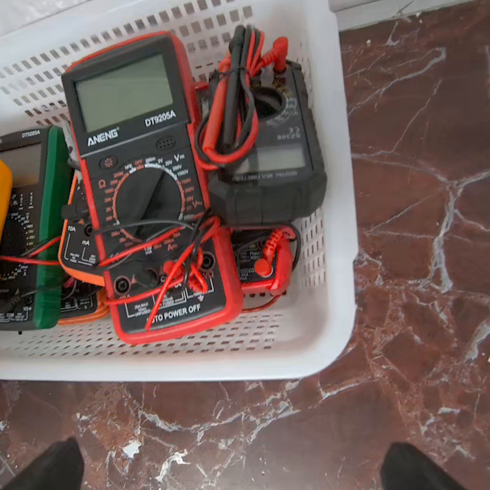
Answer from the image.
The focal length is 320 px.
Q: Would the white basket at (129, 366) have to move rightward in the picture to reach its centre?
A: yes
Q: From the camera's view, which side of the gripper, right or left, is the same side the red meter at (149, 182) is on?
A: left
